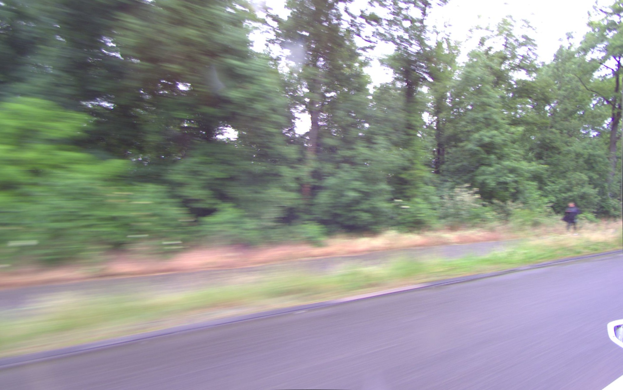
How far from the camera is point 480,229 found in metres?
15.2

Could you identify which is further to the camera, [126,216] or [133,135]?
[133,135]

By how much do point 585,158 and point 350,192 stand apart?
25.4 metres

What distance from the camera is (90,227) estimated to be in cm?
745

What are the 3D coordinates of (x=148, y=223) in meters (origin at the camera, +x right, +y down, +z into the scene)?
(-4.43, 0.67, 8.52)

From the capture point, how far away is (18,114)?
8.65 meters

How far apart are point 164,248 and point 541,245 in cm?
1140

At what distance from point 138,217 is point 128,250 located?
92cm

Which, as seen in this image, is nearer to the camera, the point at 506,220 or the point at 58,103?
the point at 58,103

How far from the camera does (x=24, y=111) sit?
8814 mm

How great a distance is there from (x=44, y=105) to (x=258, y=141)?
6.81 metres

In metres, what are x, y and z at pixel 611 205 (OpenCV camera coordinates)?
(24.79, 0.65, 26.58)

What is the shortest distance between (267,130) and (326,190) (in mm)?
3511

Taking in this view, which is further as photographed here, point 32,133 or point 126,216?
point 32,133

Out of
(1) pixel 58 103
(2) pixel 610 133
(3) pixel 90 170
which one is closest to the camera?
(3) pixel 90 170

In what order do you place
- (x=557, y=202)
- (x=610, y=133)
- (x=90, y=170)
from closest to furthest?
(x=90, y=170) → (x=557, y=202) → (x=610, y=133)

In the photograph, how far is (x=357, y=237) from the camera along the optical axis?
13.3m

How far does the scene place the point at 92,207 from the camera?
26.1 feet

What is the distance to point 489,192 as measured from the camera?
2151cm

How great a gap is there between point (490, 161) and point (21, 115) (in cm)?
2260

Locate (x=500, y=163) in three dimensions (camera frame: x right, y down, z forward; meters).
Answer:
(11.23, -1.97, 19.21)

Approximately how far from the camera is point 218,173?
35.3 feet

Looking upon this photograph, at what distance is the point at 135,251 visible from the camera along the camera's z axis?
7973 mm
